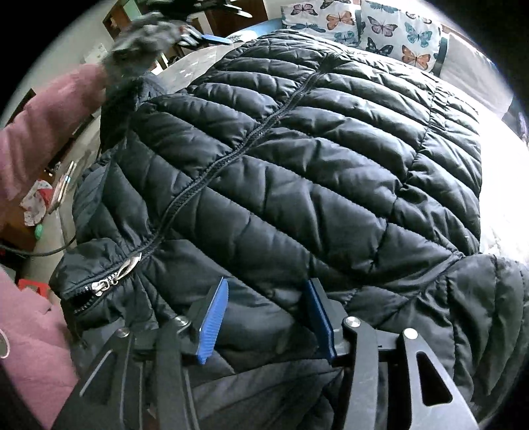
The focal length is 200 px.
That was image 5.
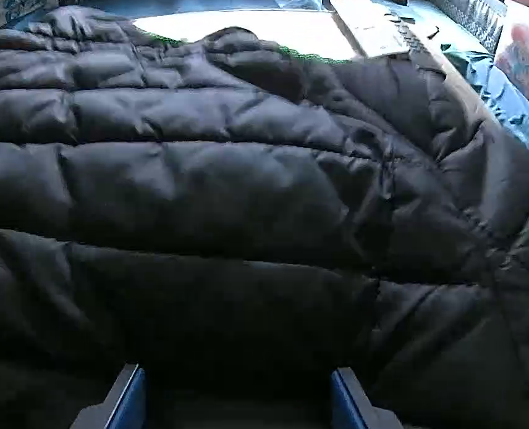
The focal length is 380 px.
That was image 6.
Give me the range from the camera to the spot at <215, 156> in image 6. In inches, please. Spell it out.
Five inches.

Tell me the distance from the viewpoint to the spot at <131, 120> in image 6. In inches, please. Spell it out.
Six inches.

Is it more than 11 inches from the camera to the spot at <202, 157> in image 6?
No.

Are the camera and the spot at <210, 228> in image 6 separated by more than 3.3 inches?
Yes.

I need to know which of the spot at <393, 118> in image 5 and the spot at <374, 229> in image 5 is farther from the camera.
The spot at <393, 118> in image 5.

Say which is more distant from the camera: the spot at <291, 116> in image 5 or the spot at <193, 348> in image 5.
The spot at <291, 116> in image 5.

